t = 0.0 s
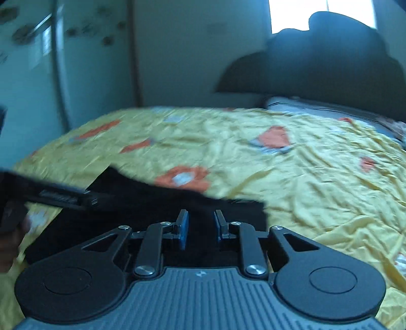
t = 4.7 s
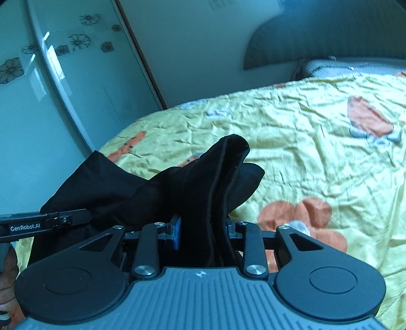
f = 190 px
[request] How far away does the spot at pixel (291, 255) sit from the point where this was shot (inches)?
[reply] 2.4 in.
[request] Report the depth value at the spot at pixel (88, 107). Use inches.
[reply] 35.6 in.
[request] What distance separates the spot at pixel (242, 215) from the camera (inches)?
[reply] 7.6 in.
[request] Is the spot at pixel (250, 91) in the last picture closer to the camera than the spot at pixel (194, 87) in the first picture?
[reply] Yes.
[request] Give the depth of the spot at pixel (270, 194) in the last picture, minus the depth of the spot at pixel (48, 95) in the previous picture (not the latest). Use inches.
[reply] -22.5 in.
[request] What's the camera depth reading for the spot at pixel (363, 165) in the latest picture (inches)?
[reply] 6.6 in.
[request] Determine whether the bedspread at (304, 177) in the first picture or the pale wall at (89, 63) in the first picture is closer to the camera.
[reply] The bedspread.
